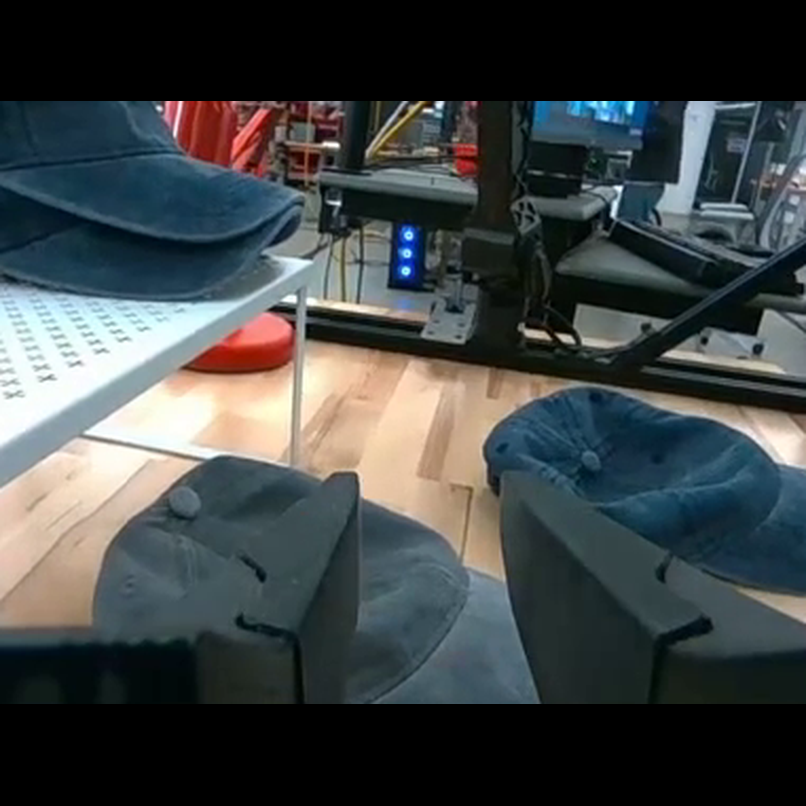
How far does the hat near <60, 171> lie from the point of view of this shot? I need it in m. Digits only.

0.329

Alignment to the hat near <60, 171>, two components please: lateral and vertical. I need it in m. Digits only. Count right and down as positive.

[-0.160, -0.037]

